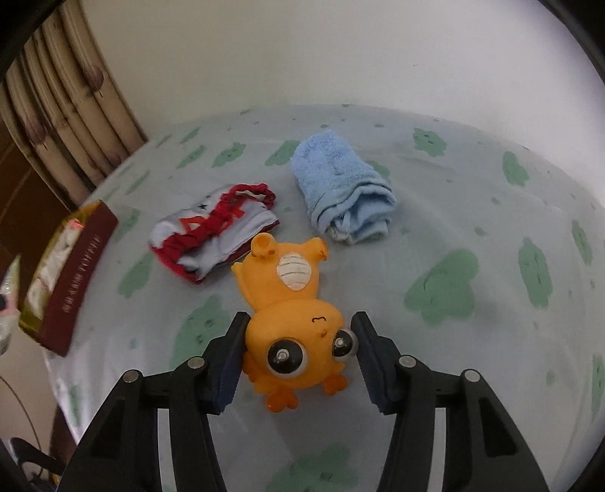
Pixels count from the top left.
**Check whether the distance from the camera to the surface at (242, 285) is below 20 centimeters.
A) Yes B) No**
A

**What's the distance from my viewpoint to the surface at (373, 317)?
A) 9.8 centimeters B) 19.7 centimeters C) 13.9 centimeters D) 6.9 centimeters**
C

**Relative to the camera, is the surface at (240, 308) nearer than the surface at (208, 181)?
A) No B) Yes**
B

**farther from camera: the surface at (334, 396) than the surface at (285, 315)?
A) Yes B) No**
A

**How far does the surface at (294, 284) lie from the point of view of this shot?
A) 10.9 centimeters B) 23.9 centimeters**
A

